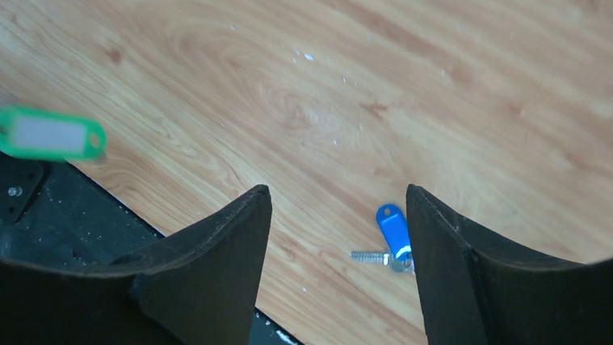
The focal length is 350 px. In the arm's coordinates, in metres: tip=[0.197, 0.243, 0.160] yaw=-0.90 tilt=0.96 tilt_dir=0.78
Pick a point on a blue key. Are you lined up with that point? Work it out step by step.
Blue key: pixel (391, 220)
Where the gripper would land if it went straight down: (361, 182)
Gap right in the picture ≈ 0.024 m
Gap up in the picture ≈ -0.031 m
Picture right, in the arm's axes = (cos(yaw), sin(yaw)) = (cos(-0.90), sin(-0.90)) = (0.622, -0.783)
Picture up, in the arm's axes = (-sin(yaw), cos(yaw)) = (0.783, 0.622)
Move = gap right · picture right + gap up · picture up = 0.024 · (0.622, -0.783) + (-0.031) · (0.783, 0.622) = (-0.009, -0.038) m
Target = tip + move = (0.197, 0.243) + (-0.009, -0.038) = (0.188, 0.205) m
Distance to move = √((-0.009)² + (-0.038)²) = 0.039 m
Lined up (within 0.02 m)? 0.039 ≥ 0.02, so no
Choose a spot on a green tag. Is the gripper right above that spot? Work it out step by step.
Green tag: pixel (44, 135)
Where the gripper would land if it went straight down: (361, 182)
Gap right in the picture ≈ -0.311 m
Gap up in the picture ≈ 0.046 m
Picture right, in the arm's axes = (cos(yaw), sin(yaw)) = (cos(-0.90), sin(-0.90)) = (0.622, -0.783)
Picture up, in the arm's axes = (-sin(yaw), cos(yaw)) = (0.783, 0.622)
Move = gap right · picture right + gap up · picture up = -0.311 · (0.622, -0.783) + 0.046 · (0.783, 0.622) = (-0.157, 0.272) m
Target = tip + move = (0.197, 0.243) + (-0.157, 0.272) = (0.040, 0.515) m
Distance to move = √((-0.157)² + 0.272²) = 0.314 m
Lined up (within 0.02 m)? 0.314 ≥ 0.02, so no
